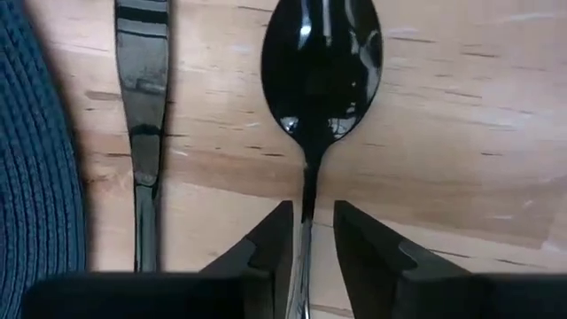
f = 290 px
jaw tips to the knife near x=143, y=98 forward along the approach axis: 1.8 centimeters.
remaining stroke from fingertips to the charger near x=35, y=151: 1.7 centimeters.
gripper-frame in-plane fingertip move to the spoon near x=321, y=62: Right 0.2 centimeters; up 5.3 centimeters.
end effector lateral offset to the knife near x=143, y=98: Left 6.6 centimeters.
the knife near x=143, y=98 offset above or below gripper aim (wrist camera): Up 3.9 centimeters.
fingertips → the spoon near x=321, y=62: 5.4 centimeters.
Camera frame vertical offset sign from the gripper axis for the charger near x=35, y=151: Up.
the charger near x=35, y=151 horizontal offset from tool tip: Left 11.5 centimeters.
